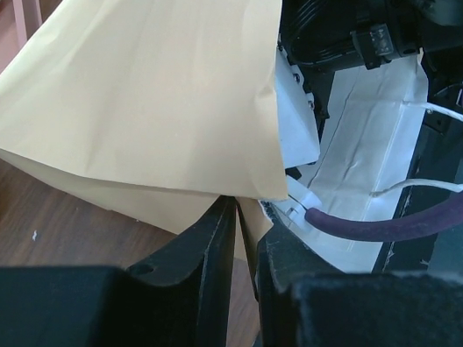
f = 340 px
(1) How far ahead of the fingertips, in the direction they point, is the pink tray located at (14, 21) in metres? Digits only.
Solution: 0.232
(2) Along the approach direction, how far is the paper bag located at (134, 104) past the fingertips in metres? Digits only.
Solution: 0.021
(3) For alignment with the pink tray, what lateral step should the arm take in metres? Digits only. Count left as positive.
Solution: 0.235
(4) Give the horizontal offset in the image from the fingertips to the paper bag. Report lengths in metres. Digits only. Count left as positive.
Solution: 0.043
